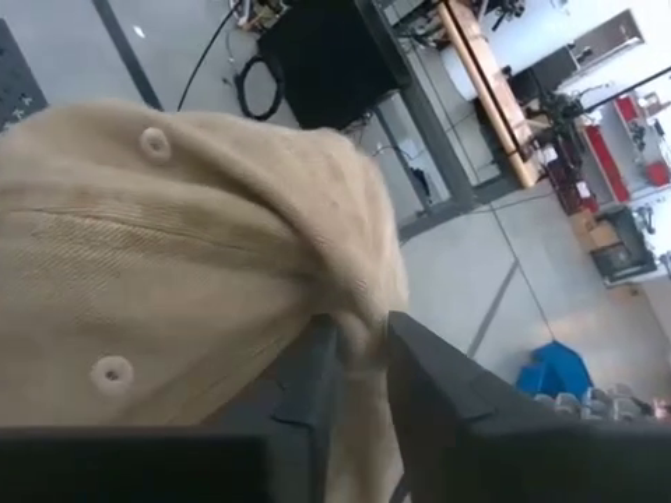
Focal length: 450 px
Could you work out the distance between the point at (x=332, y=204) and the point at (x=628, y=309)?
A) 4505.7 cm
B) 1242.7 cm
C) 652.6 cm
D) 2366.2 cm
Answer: C
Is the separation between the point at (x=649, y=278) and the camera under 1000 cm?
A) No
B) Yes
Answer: B
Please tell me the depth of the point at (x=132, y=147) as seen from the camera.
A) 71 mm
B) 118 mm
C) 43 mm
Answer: B
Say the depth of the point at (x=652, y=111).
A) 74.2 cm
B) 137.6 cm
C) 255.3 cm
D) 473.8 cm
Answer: D
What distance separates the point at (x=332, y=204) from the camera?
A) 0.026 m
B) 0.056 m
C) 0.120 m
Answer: C
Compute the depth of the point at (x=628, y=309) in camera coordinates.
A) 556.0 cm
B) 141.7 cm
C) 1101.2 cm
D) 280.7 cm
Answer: A
